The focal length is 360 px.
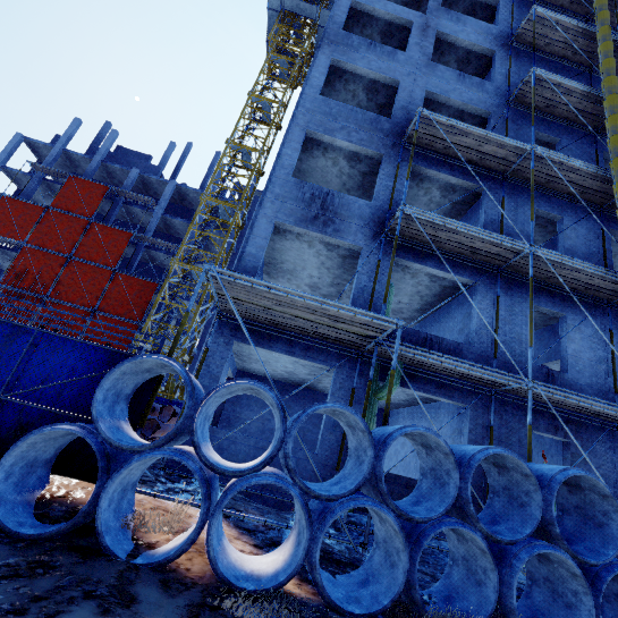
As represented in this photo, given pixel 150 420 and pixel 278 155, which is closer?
pixel 150 420

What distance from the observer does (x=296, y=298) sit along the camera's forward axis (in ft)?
23.4

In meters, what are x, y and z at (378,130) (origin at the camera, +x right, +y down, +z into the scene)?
(2.59, -6.64, 13.15)

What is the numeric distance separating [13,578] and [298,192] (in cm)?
1067

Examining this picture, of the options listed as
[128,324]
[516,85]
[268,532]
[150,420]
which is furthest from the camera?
[128,324]

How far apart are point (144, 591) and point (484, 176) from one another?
14.7 meters

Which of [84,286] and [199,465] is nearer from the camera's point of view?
[199,465]

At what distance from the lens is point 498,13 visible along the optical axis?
1686 centimetres

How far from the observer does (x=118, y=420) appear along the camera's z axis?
5311mm

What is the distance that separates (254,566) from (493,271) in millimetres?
10559

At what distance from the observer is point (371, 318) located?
720 cm

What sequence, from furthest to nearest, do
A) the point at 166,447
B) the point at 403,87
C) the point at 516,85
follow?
1. the point at 516,85
2. the point at 403,87
3. the point at 166,447

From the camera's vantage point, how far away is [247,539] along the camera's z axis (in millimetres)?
5905

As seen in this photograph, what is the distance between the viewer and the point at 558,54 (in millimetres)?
15735

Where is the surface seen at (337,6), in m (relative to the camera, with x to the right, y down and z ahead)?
(1.25, -13.09, 15.13)

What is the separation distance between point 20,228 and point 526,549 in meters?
41.0

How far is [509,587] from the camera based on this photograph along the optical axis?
15.1 feet

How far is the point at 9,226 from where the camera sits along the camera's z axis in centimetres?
3271

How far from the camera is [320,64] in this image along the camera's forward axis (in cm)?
1385

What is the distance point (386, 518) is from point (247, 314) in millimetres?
5943

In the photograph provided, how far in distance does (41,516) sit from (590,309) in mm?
14933

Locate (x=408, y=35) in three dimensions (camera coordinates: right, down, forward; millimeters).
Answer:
(4766, -13016, 16585)

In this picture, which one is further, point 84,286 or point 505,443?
point 84,286
